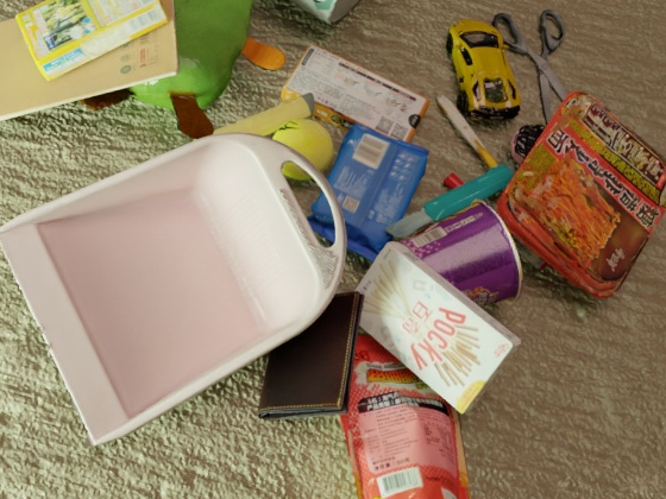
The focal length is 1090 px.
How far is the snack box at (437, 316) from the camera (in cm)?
103.2
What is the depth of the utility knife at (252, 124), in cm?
115.6
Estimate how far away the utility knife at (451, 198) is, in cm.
115.6
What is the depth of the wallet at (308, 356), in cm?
103.1
